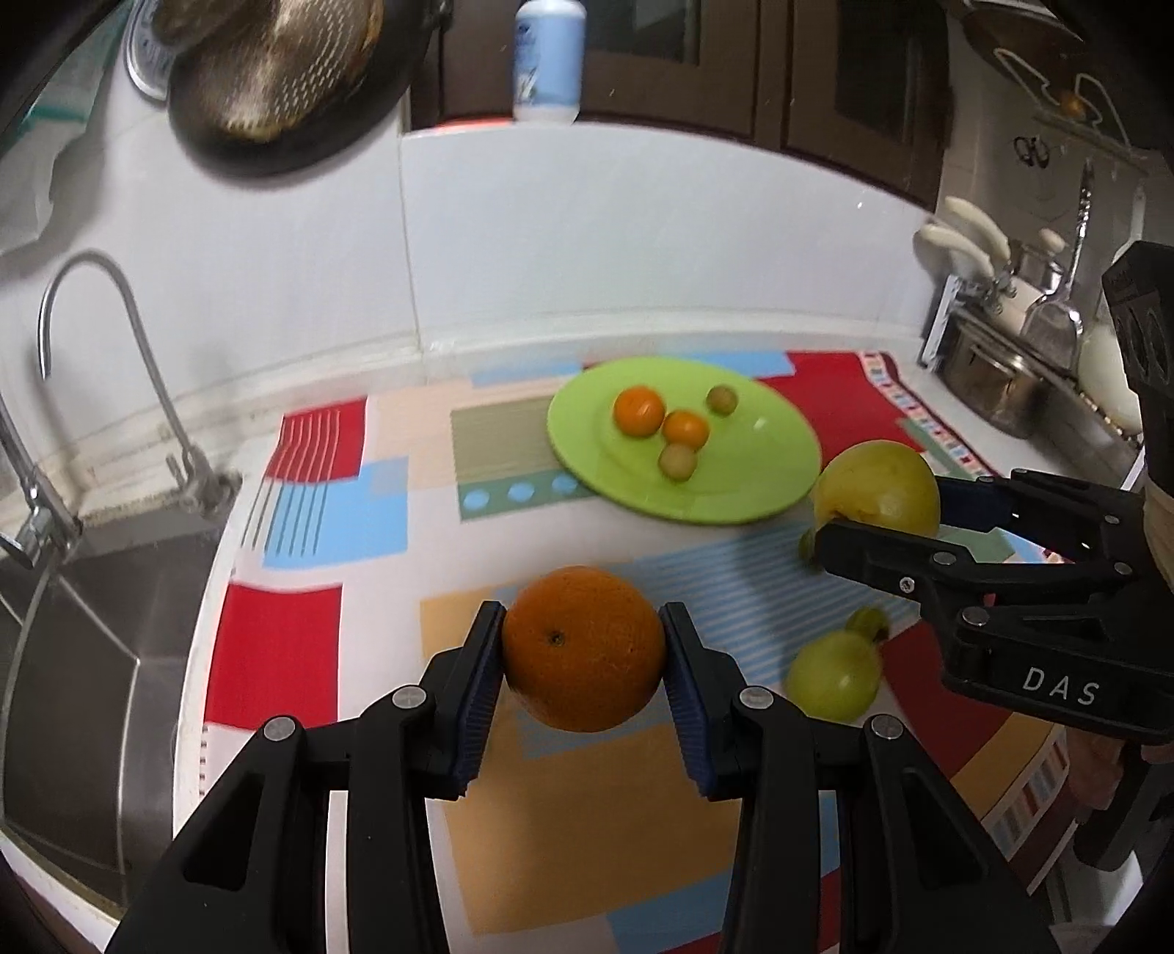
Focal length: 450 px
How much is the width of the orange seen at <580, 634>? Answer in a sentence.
The span of the orange seen at <580, 634> from edge to edge is 3.8 cm.
